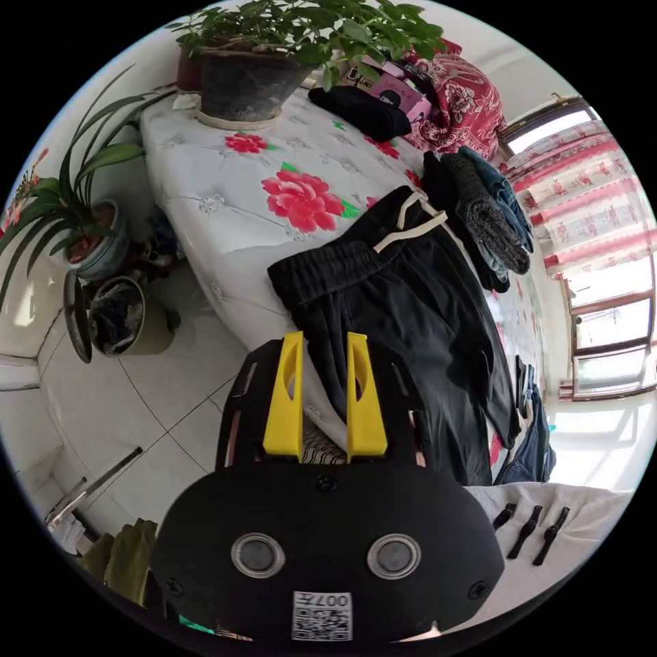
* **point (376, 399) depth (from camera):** 0.079 m
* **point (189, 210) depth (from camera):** 0.190 m
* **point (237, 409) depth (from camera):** 0.072 m
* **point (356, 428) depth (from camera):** 0.068 m
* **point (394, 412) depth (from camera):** 0.073 m
